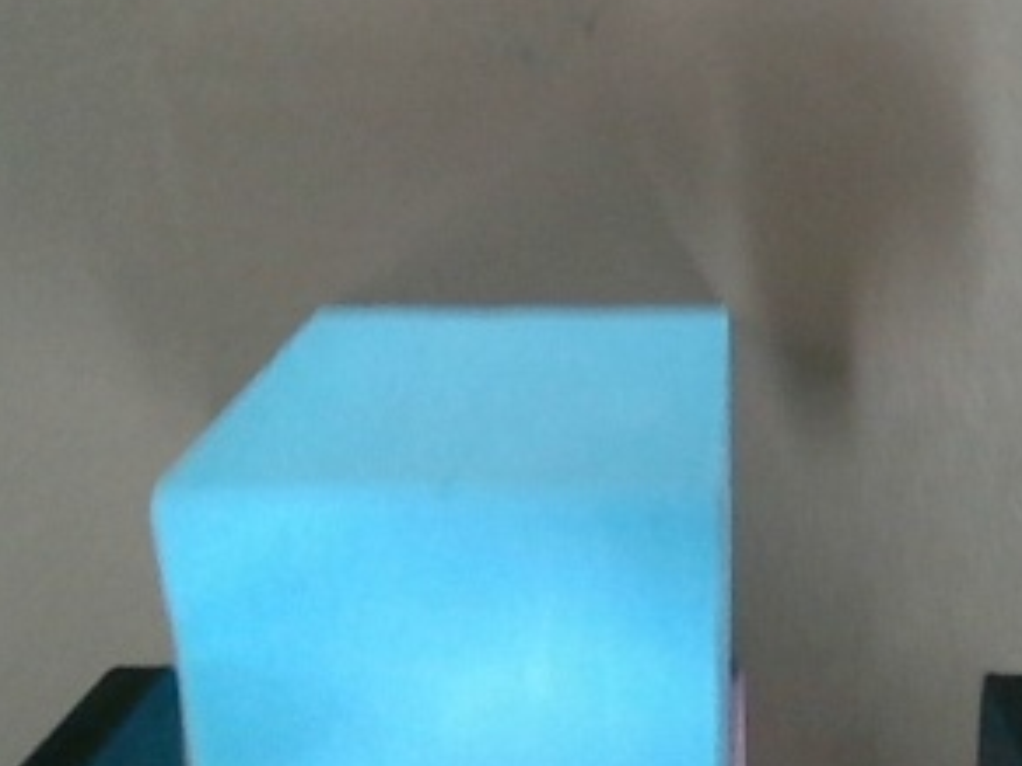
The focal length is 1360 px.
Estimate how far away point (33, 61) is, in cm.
18.9
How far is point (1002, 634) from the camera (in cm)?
20.5
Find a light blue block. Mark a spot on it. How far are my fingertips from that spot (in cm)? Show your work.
Where the fingertips would meet: pixel (580, 751), depth ≈ 16.4 cm
Light blue block: pixel (449, 536), depth ≈ 13.9 cm
Ahead = object depth − fingertip depth = 13.9 − 16.4 = -2.5 cm
Right of the fingertips ≈ -1.2 cm
Down from the fingertips ≈ -3.2 cm
Distance = √(ahead² + right² + down²) = √((-2.5)² + (-1.2)² + (-3.2)²) = 4.2 cm
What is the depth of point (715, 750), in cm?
14.5
